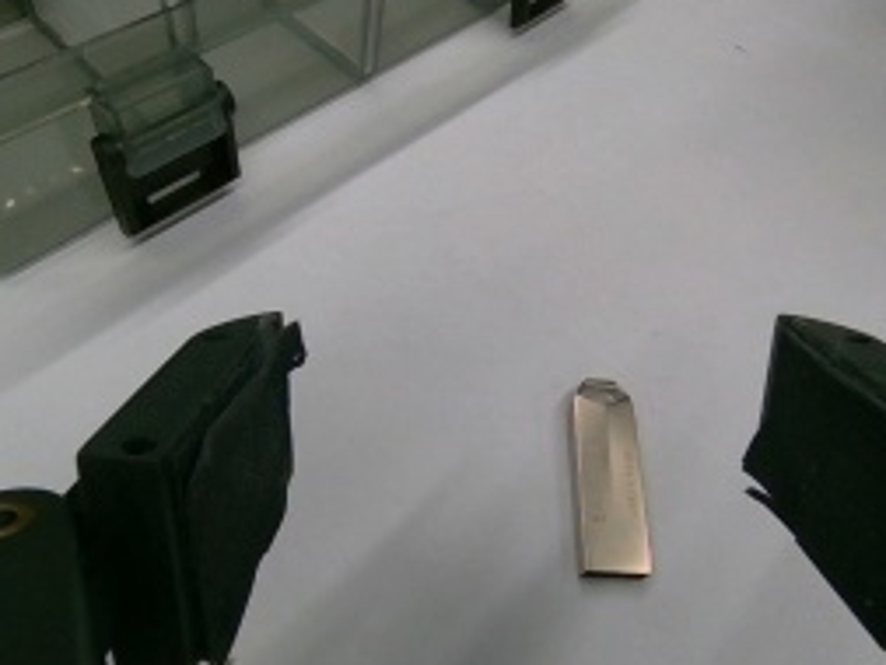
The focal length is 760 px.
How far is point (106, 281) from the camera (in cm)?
14.9
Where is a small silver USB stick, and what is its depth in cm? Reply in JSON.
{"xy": [611, 481], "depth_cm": 14.4}
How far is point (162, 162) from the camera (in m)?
0.141
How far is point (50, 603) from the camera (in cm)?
5.5
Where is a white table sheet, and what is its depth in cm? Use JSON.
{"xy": [719, 159], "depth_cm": 19.9}
